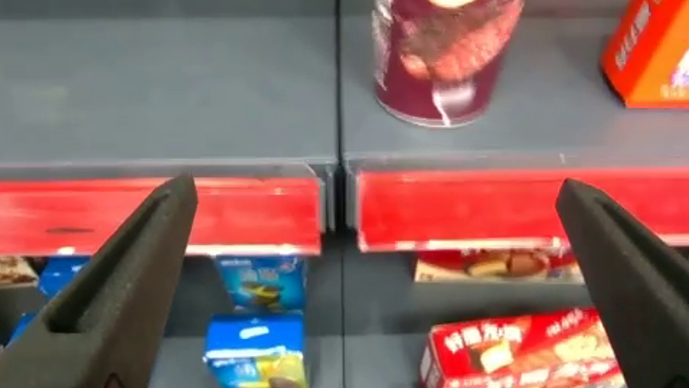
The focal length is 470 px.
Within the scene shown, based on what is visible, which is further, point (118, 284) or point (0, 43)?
point (0, 43)

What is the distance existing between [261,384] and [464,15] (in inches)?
17.11

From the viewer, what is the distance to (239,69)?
0.278 metres

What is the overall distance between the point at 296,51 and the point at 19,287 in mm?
576

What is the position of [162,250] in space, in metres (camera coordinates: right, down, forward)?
(-0.038, 0.012, 0.097)

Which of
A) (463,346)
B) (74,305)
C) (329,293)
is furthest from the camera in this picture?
(329,293)

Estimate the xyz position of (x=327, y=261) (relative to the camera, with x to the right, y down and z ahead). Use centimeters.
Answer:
(-2.3, 9.4, 65.4)

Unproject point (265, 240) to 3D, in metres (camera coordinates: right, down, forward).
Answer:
(-0.039, 0.023, 0.235)

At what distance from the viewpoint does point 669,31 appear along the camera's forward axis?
0.213 m

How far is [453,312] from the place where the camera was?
1.996 feet

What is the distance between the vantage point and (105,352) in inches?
2.92

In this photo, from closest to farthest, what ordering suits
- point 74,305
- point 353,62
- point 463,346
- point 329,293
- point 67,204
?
point 74,305 < point 67,204 < point 353,62 < point 463,346 < point 329,293

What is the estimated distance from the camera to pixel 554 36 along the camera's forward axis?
0.293 m

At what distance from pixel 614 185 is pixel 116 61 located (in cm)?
28.4

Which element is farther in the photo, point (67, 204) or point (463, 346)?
point (463, 346)

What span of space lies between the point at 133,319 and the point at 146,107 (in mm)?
200

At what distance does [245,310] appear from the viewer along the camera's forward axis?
60.3 cm

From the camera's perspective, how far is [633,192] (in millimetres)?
223

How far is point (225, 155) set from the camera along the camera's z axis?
23.3 centimetres

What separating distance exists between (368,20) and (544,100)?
0.409 ft

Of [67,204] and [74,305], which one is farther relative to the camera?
[67,204]

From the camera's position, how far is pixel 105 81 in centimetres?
27.3

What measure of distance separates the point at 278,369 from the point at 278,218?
0.976 ft
